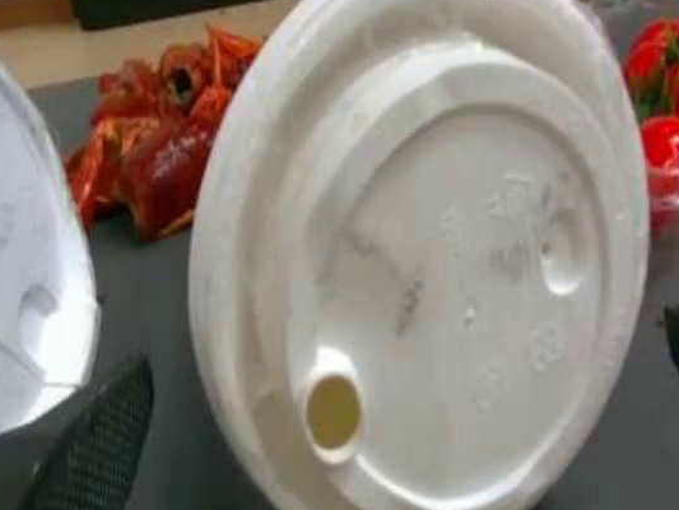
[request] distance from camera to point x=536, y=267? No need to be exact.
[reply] It's roughly 11 centimeters from the lens.
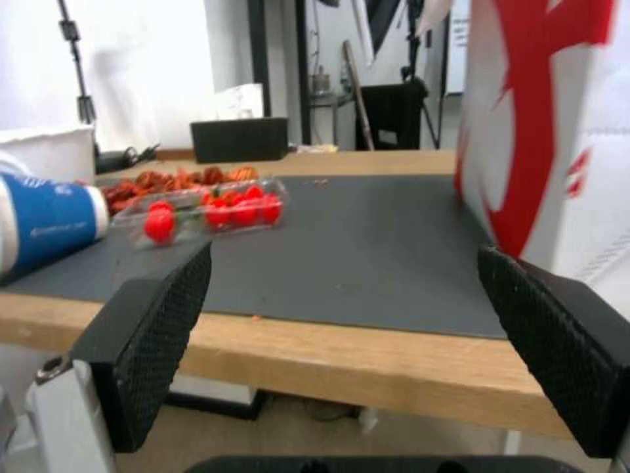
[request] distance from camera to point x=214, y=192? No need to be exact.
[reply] It's roughly 41 centimeters from the lens.
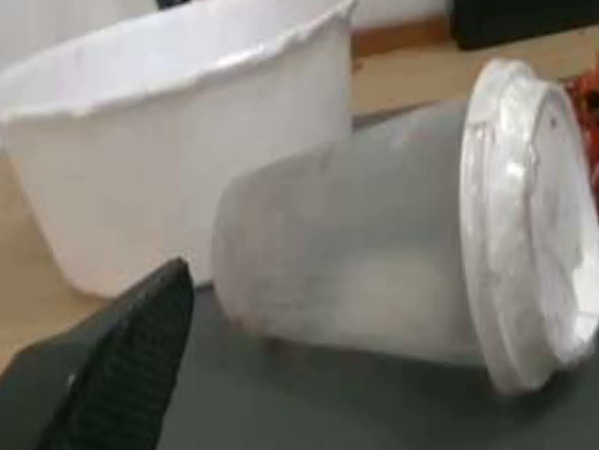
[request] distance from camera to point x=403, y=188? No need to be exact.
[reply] It's roughly 21 centimeters from the lens.
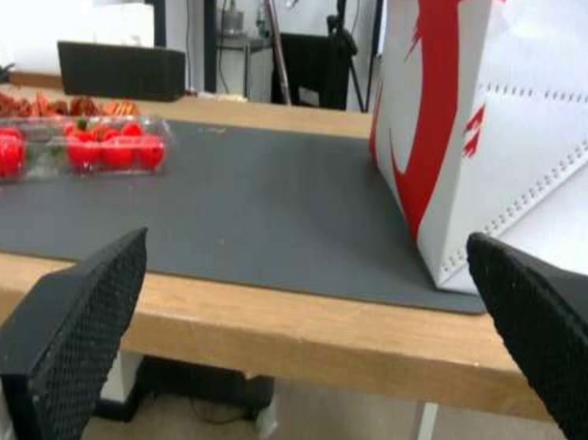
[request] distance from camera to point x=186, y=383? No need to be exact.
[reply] It's roughly 120 centimeters from the lens.
